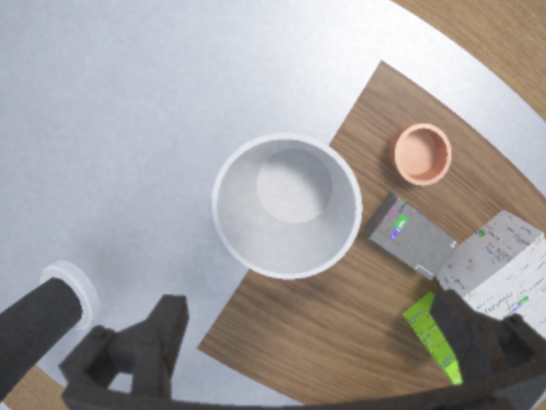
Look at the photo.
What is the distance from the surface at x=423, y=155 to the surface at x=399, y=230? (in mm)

65

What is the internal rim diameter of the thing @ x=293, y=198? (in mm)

85

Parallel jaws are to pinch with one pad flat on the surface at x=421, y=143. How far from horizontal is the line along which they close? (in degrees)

89

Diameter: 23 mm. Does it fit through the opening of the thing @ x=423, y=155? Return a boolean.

True

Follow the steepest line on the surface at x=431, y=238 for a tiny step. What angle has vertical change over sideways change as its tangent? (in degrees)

1

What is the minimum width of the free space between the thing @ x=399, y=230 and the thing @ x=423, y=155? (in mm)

14

